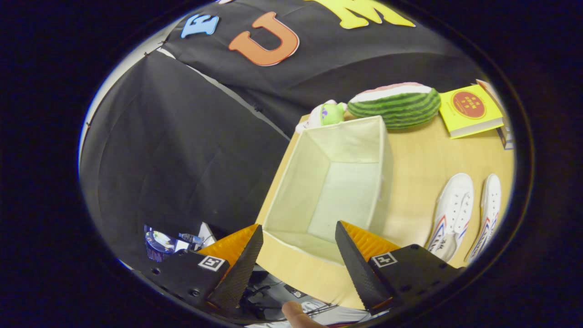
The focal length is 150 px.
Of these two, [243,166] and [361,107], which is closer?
[361,107]

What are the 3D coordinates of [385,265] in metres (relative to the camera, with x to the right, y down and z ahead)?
(0.051, 0.063, 0.057)

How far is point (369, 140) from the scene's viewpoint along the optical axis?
0.287m

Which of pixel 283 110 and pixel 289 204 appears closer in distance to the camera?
pixel 289 204

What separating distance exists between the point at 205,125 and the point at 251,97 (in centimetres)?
33.3

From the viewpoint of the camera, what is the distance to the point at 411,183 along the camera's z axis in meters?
0.275

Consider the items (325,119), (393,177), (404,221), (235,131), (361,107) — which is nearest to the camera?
(404,221)

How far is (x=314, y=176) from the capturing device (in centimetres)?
38.7

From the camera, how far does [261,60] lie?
509 mm

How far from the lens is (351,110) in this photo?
1.352 ft

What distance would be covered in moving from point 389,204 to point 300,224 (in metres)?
0.220

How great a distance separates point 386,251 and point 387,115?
36.8 cm

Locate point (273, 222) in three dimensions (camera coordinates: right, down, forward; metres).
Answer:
(-0.047, 0.122, 0.283)

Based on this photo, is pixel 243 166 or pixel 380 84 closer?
pixel 380 84

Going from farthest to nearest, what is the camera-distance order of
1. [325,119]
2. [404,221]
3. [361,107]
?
[325,119] > [361,107] > [404,221]

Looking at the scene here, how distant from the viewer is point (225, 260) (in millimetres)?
67

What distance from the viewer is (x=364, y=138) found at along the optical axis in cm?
29.0

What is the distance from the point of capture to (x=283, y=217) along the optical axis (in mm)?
307

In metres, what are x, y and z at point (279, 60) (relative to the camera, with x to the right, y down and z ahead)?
(-0.075, -0.567, 0.498)

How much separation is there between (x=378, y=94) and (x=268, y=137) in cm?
74.9

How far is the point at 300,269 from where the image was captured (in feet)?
1.080

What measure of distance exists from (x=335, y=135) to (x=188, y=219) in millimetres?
992

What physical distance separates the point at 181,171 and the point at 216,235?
53.6 centimetres
